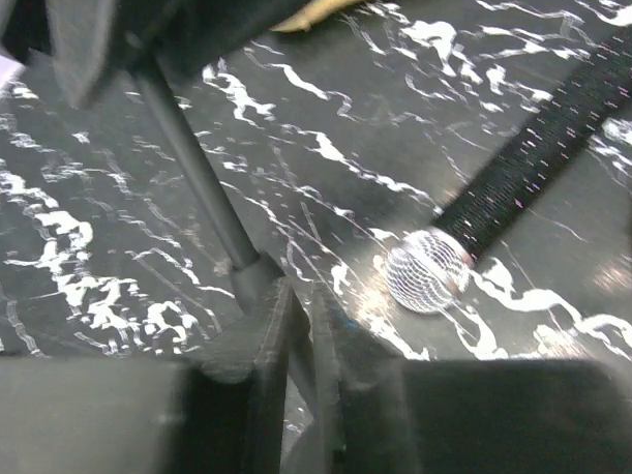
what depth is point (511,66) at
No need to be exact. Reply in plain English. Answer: The distance from the camera to point (511,66) is 31cm.
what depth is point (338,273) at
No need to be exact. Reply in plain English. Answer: The distance from the camera to point (338,273) is 30cm.
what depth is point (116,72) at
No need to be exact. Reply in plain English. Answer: The distance from the camera to point (116,72) is 13cm.
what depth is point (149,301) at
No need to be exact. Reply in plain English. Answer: The distance from the camera to point (149,301) is 33cm.
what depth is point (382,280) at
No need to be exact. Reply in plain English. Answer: The distance from the camera to point (382,280) is 29cm.
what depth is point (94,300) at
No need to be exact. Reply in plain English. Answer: The distance from the camera to point (94,300) is 34cm.
